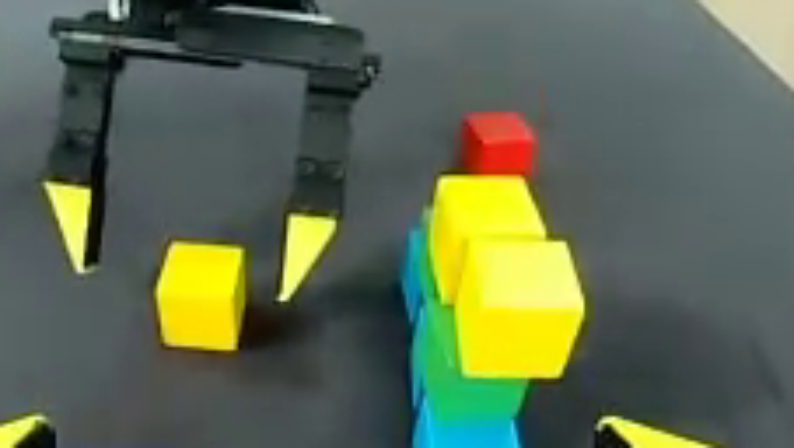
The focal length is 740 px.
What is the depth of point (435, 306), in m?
0.236
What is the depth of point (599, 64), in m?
0.524
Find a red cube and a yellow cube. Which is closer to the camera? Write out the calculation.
Red cube: at (494, 141), depth ≈ 37.7 cm
Yellow cube: at (201, 281), depth ≈ 27.7 cm
Comparison: 27.7 < 37.7
Closer to the camera: yellow cube
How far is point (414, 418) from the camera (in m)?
0.263
